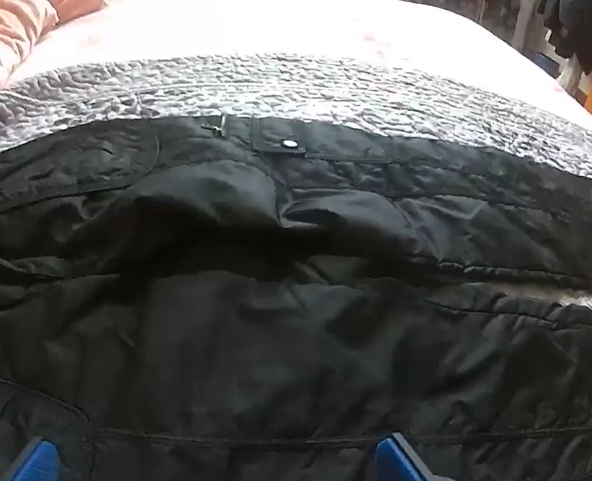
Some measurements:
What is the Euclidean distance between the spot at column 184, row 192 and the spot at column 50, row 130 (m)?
Roughly 0.306 metres.
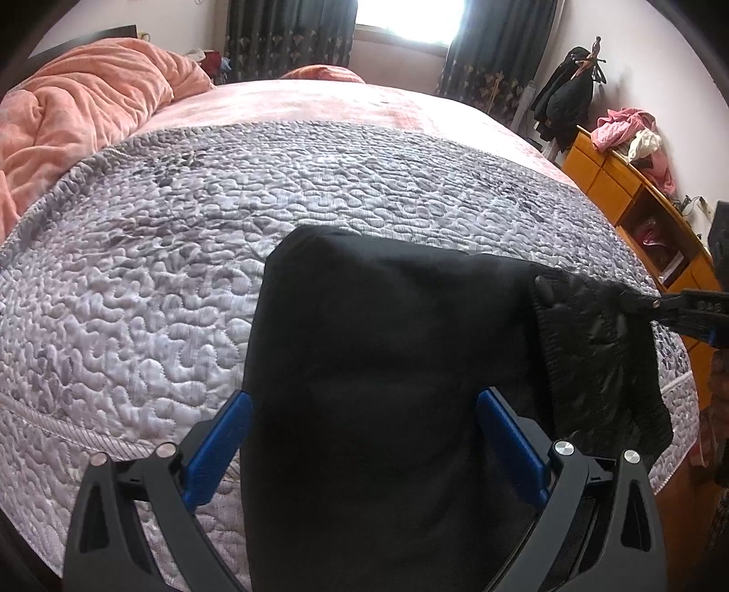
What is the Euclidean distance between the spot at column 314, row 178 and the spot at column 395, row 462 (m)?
Roughly 0.347 metres.
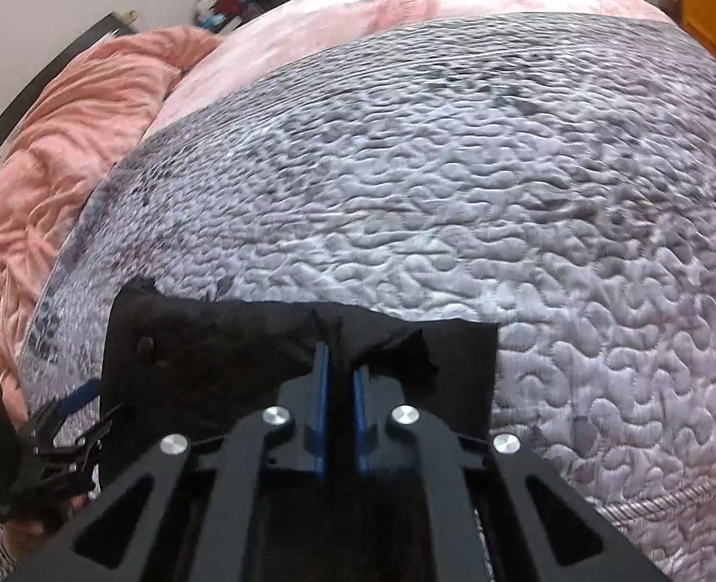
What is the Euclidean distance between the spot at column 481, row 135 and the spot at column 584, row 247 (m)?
Roughly 0.143 metres.
